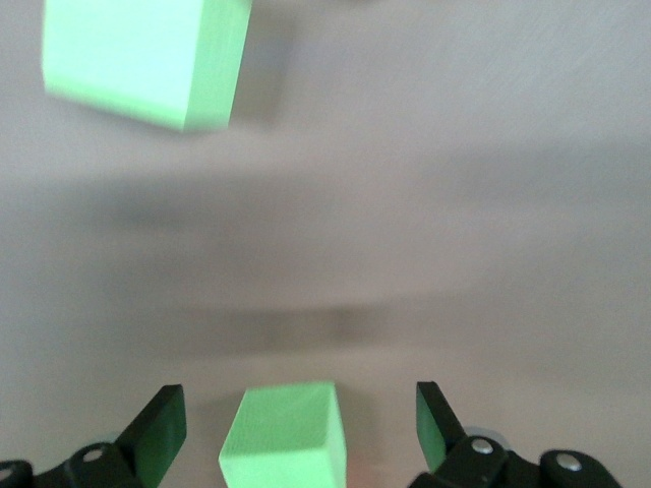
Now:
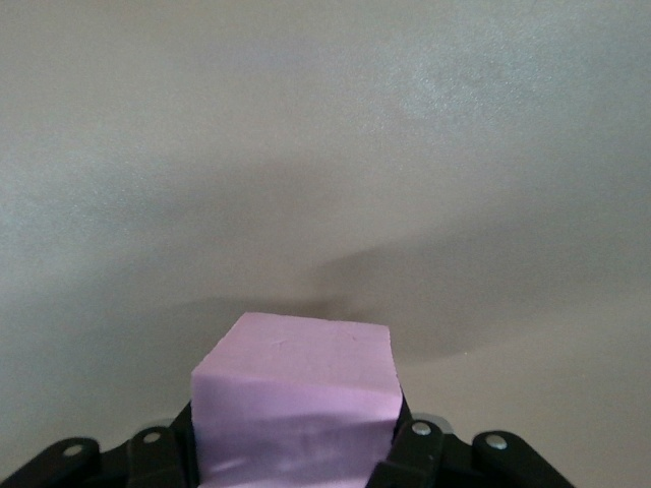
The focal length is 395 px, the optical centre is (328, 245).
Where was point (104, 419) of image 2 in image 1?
out of view
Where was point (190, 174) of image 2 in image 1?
out of view
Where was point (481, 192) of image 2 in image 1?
out of view
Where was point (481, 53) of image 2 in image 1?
out of view
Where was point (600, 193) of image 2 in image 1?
out of view
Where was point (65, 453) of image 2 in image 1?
on the gripper
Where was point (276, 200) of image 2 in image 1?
out of view
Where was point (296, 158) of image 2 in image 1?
out of view
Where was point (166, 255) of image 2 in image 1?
out of view
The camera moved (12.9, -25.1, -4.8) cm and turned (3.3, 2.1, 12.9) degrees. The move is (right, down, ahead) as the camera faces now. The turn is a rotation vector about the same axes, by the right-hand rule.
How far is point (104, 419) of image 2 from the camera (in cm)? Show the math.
Match in image 1: out of view, so can't triangulate
Depth: about 24.4 cm
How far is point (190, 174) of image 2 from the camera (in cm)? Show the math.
Match in image 1: out of view, so can't triangulate
Depth: about 20.9 cm
